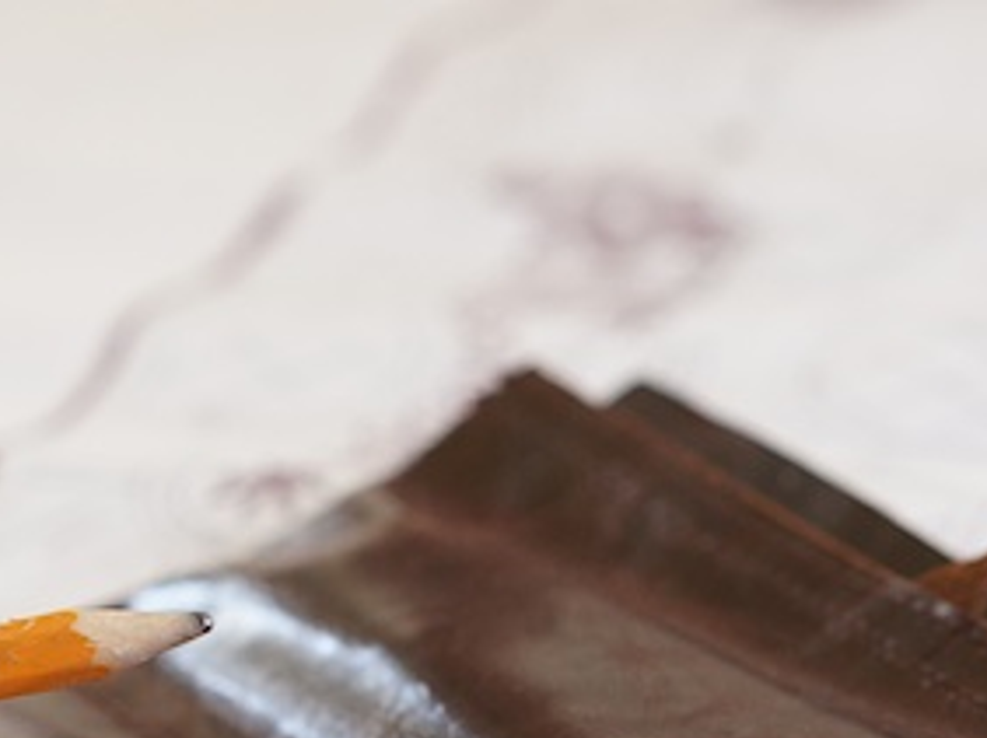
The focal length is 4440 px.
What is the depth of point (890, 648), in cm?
48.8
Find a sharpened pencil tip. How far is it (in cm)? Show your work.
Location: (138, 634)
Edge pixels: (82, 634), (208, 627)
Size in the image = √((208 − 82)² + (634 − 627)²) = 126 px
Physical size ≈ 1.3 cm
Depth = focal length × physical size ÷ size in the image = 4440 × 1.3 ÷ 126 = 45.8 cm
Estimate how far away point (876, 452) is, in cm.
62.4
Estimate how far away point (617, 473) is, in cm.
53.8
